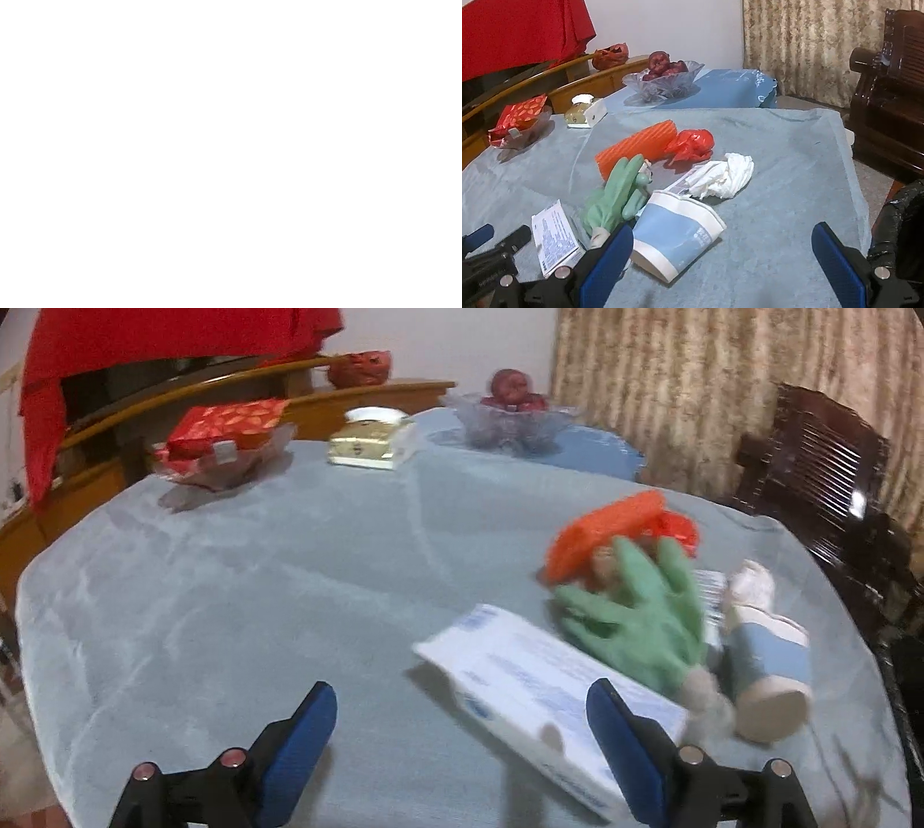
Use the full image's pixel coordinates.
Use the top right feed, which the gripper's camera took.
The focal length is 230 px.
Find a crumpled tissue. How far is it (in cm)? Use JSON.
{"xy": [726, 176], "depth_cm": 27.0}
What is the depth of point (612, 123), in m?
0.532
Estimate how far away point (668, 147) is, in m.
0.321
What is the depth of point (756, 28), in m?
2.107
